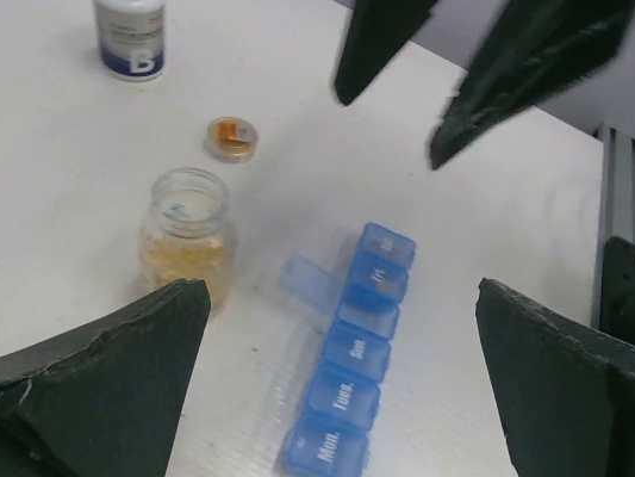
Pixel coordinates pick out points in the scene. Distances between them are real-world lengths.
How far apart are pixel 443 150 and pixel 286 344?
6.78 inches

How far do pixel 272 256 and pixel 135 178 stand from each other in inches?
4.45

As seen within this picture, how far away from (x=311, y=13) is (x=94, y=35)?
236 mm

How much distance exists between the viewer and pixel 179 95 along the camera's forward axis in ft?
1.30

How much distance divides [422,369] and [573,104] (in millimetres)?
446

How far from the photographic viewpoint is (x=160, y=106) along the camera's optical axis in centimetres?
38.3

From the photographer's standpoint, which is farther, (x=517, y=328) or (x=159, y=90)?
(x=159, y=90)

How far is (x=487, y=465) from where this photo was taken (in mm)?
273

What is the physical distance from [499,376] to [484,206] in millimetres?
310

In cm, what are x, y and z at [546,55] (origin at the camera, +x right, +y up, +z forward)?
(7.6, 6.1, 15.0)

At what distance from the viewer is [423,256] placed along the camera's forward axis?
1.175 feet

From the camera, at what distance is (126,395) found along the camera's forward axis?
10.0 cm

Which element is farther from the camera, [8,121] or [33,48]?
[33,48]

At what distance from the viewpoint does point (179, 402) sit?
0.13 meters

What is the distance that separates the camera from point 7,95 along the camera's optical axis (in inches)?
13.80

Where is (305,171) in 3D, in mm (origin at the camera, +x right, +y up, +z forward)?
(-9, 55, 381)

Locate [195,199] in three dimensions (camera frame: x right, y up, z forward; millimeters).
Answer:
(-57, 18, 223)

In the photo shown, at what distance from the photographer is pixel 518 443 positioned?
111mm

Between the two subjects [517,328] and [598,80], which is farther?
[598,80]

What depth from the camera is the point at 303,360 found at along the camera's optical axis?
0.28m

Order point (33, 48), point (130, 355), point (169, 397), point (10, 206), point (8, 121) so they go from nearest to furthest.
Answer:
point (130, 355) < point (169, 397) < point (10, 206) < point (8, 121) < point (33, 48)

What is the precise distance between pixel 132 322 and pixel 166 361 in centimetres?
2.0

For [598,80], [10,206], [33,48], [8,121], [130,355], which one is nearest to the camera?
[130,355]
